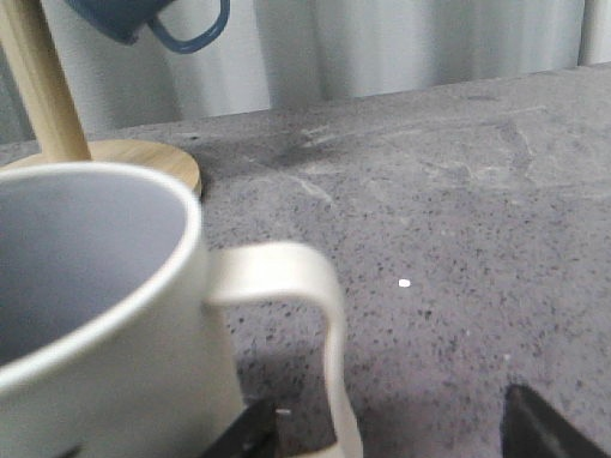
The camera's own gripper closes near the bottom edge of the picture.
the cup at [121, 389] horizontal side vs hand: left
